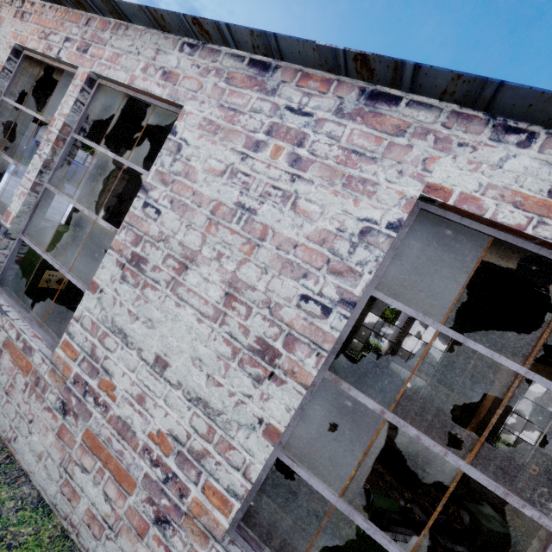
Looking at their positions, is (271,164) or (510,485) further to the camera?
(510,485)

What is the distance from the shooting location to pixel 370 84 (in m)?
2.33

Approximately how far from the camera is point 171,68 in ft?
10.2

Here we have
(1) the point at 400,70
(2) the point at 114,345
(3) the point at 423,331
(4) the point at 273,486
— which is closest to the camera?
(1) the point at 400,70

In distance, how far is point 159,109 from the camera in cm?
487

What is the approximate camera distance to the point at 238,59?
2.81 meters

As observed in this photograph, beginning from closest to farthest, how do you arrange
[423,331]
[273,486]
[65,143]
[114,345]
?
[114,345]
[65,143]
[273,486]
[423,331]

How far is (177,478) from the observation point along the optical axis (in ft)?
7.91

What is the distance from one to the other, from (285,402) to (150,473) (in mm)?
1479

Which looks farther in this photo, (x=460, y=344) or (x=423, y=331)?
(x=423, y=331)

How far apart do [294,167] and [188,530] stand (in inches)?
127

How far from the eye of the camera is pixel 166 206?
286cm

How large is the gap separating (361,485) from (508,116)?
12.3ft

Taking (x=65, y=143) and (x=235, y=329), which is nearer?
(x=235, y=329)

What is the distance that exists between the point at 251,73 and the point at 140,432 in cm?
363

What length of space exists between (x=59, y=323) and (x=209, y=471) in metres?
4.78

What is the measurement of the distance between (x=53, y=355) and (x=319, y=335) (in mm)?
2993

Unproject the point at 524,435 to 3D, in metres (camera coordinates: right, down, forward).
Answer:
(16.99, 10.86, 18.84)

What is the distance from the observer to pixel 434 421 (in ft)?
40.0

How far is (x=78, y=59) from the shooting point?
366 cm

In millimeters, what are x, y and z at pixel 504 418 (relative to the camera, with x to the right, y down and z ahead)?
(7329, 4586, 8867)

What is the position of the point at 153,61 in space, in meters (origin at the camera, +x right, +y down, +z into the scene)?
(-1.42, -2.49, 3.20)

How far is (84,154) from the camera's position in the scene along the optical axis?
36156 mm
